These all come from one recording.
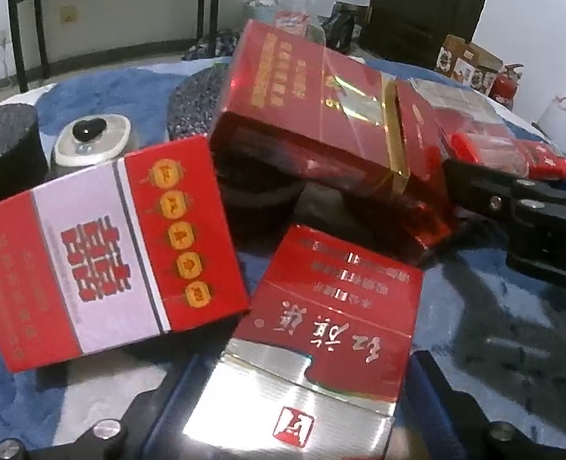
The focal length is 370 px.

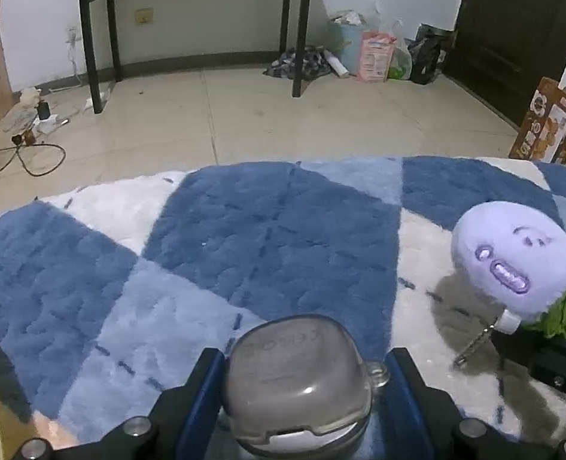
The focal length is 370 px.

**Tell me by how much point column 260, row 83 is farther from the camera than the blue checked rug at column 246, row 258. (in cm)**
157

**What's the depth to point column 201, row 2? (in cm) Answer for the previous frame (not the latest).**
177

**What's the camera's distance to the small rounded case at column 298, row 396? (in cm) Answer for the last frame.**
10

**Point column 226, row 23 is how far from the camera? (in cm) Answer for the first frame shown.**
200

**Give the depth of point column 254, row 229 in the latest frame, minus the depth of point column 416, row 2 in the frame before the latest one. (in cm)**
-174

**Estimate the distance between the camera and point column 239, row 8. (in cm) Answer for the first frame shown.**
198

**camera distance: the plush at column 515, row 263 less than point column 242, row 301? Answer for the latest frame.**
Yes.

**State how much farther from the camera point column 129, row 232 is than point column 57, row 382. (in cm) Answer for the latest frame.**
6

